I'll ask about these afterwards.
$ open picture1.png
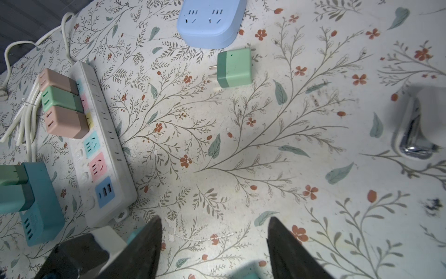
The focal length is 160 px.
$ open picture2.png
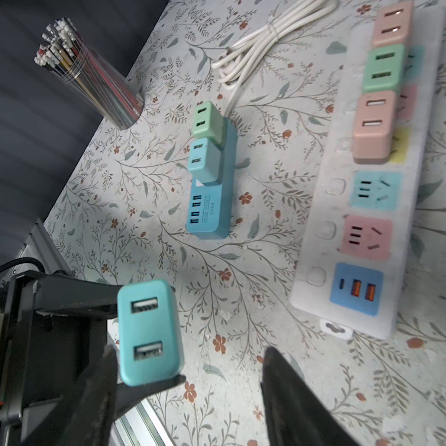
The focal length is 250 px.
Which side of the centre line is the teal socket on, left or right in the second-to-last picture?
Left.
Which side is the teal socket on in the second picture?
Right.
